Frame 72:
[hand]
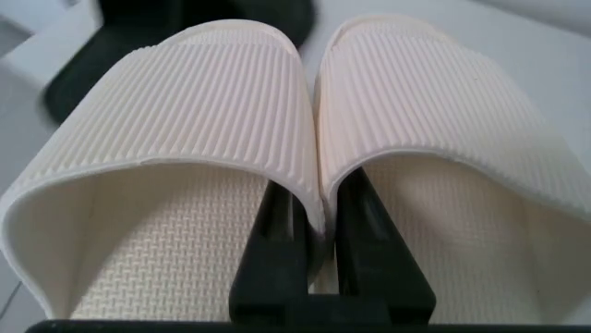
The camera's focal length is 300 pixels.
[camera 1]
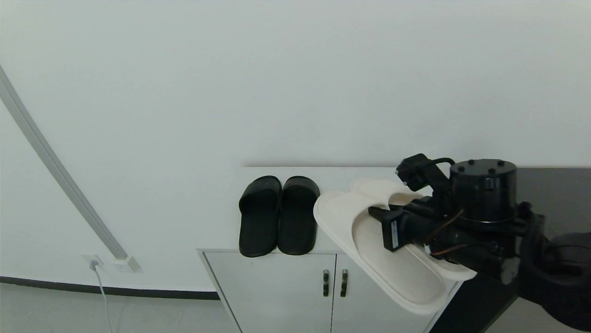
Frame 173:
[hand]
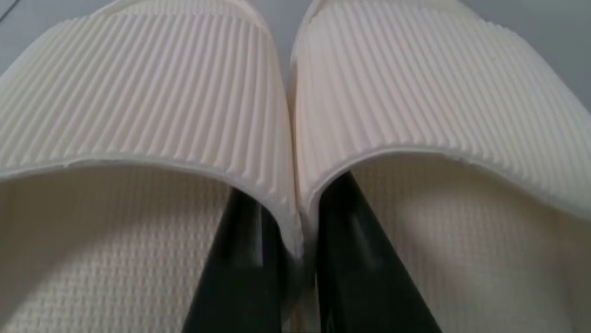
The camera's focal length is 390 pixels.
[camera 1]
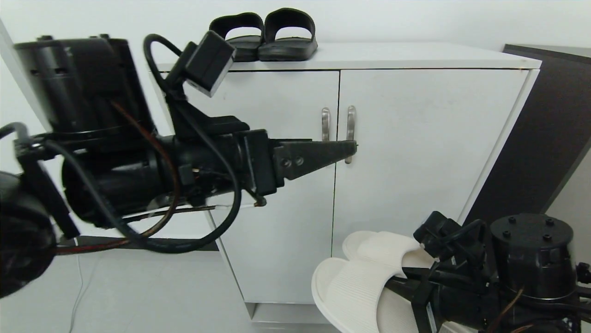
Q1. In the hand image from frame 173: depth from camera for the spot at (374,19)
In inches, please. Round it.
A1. 5 inches.

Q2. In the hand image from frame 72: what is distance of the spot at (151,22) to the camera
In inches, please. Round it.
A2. 14 inches.

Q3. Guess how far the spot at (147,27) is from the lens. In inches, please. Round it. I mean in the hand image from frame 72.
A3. 14 inches.

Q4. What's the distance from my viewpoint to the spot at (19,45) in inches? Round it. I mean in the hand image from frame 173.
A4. 29 inches.

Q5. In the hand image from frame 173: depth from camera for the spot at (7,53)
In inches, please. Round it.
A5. 28 inches.

